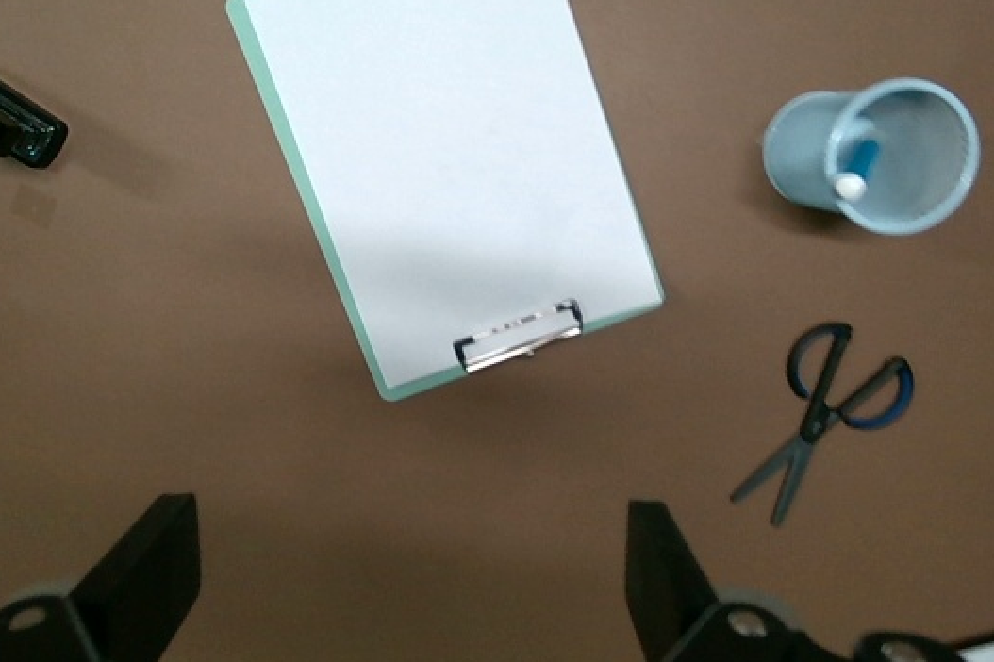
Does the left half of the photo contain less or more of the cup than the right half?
Less.
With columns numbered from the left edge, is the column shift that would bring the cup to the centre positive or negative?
Negative.
